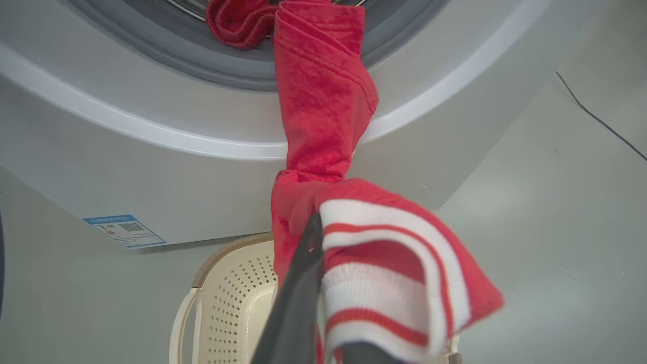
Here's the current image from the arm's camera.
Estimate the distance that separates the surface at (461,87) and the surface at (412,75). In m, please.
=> Looks like 0.052 meters.
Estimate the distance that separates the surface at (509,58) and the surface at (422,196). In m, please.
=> Looks like 0.248 meters.
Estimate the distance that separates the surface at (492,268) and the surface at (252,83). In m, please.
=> Looks like 0.532 meters.
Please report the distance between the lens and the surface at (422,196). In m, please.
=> 0.431 meters.
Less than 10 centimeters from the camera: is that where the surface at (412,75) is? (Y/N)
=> N
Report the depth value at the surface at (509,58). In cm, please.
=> I'd say 22.1 centimeters.
